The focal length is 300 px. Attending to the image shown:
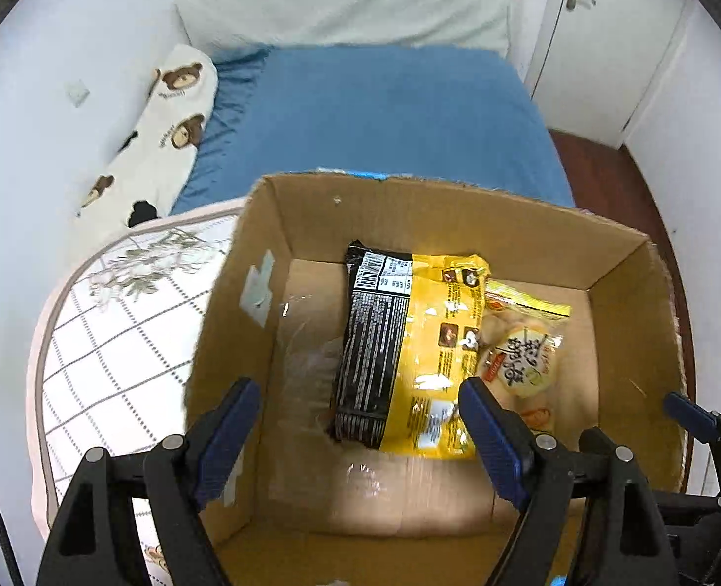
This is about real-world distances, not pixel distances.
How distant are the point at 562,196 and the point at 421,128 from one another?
0.475m

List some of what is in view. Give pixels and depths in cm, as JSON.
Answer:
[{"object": "blue sheet", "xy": [380, 111], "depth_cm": 84.5}, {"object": "bear-print pillow", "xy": [158, 131], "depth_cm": 77.9}, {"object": "brown cardboard box", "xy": [454, 220], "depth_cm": 19.1}, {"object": "white checked cushion", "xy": [109, 358], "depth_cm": 21.6}]

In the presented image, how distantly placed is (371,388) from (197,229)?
284mm

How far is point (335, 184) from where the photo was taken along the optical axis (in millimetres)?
175

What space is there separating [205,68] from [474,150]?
1.098 m

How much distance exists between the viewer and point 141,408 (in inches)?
7.99

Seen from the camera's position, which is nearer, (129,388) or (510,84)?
(129,388)

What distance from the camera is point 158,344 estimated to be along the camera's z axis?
0.757ft

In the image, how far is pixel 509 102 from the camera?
34.58 inches

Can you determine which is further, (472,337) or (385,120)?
(385,120)

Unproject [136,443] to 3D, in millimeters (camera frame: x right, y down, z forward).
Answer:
(-199, 133, 188)

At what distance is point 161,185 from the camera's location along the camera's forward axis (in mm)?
749

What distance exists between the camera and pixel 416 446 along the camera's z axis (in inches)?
7.01

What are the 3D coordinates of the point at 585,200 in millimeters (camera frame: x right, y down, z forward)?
(1249, -519, 1278)

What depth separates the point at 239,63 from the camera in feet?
3.299

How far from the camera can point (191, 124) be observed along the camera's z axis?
0.832 meters

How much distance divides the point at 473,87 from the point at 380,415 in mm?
1196
